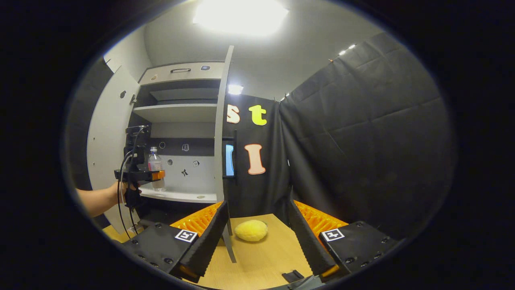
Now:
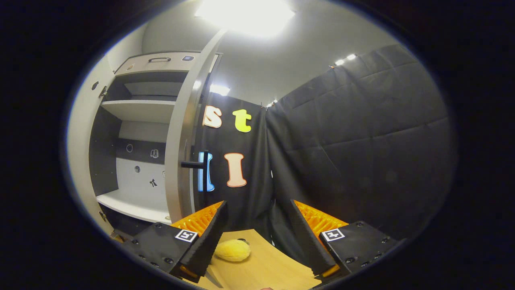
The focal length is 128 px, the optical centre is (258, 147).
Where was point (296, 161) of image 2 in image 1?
[308, 148]
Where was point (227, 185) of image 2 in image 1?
[248, 173]
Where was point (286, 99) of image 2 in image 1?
[295, 92]
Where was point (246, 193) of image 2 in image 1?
[265, 179]
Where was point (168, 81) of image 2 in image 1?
[190, 87]
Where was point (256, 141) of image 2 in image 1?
[272, 132]
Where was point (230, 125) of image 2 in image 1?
[248, 120]
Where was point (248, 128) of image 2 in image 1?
[264, 121]
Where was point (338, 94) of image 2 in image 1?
[338, 85]
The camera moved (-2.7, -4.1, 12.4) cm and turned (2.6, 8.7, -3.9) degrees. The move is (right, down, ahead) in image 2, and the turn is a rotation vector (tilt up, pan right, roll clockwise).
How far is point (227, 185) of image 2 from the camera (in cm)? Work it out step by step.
Match in image 1: (248, 173)
Lens distortion: too large to triangulate
Depth ≈ 89.9 cm
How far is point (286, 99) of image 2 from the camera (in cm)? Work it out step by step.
Match in image 1: (295, 92)
Lens distortion: too large to triangulate
Depth ≈ 102.7 cm
